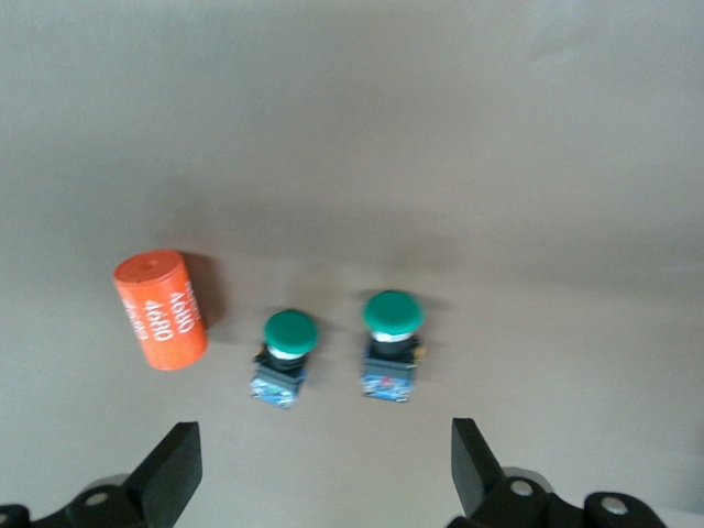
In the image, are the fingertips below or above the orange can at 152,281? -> Below
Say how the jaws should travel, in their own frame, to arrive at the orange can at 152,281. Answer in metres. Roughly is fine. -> 0.13 m to the left, 0.04 m up, 0.12 m forward
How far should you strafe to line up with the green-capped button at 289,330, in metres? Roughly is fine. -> 0.04 m to the left
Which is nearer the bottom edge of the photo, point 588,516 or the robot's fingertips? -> Point 588,516
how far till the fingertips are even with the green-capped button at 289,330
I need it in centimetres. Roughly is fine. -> 14 cm
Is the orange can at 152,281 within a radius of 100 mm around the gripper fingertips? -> Nope
